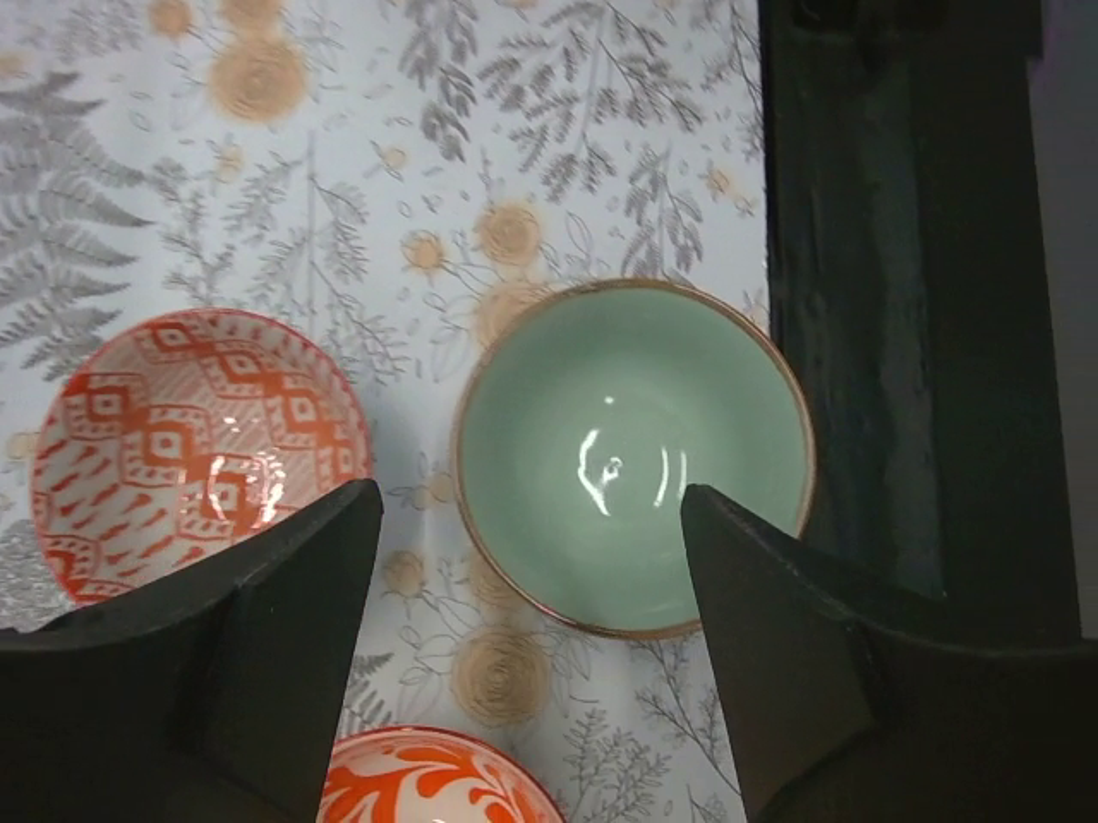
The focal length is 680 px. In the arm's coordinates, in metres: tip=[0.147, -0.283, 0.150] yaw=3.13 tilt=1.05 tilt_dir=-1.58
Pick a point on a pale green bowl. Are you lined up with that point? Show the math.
Pale green bowl: at (630, 390)
Going straight down, the gripper lands at: (533, 514)
Gap right in the image ≈ 0.037 m
Gap up in the image ≈ 0.047 m
Image right, in the arm's axes = (cos(yaw), sin(yaw)) = (cos(3.13), sin(3.13)) = (-1.000, 0.012)
Image up, in the arm's axes = (-sin(yaw), cos(yaw)) = (-0.012, -1.000)
Move = gap right * image right + gap up * image up = 0.037 * (-1.000, 0.012) + 0.047 * (-0.012, -1.000) = (-0.038, -0.047) m
Target = tip + move = (0.147, -0.283) + (-0.038, -0.047) = (0.109, -0.330) m
Distance to move = sqrt((-0.038)^2 + (-0.047)^2) = 0.060 m
Lined up (within 0.02 m)? 0.060 >= 0.02, so no
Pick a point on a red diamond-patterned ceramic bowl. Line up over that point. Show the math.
Red diamond-patterned ceramic bowl: at (208, 424)
Going straight down, the gripper lands at: (533, 514)
Gap right in the image ≈ -0.132 m
Gap up in the image ≈ 0.036 m
Image right, in the arm's axes = (cos(yaw), sin(yaw)) = (cos(3.13), sin(3.13)) = (-1.000, 0.012)
Image up, in the arm's axes = (-sin(yaw), cos(yaw)) = (-0.012, -1.000)
Move = gap right * image right + gap up * image up = -0.132 * (-1.000, 0.012) + 0.036 * (-0.012, -1.000) = (0.132, -0.038) m
Target = tip + move = (0.147, -0.283) + (0.132, -0.038) = (0.279, -0.321) m
Distance to move = sqrt(0.132^2 + (-0.038)^2) = 0.137 m
Lined up before moving (within 0.02 m)? 0.137 >= 0.02, so no
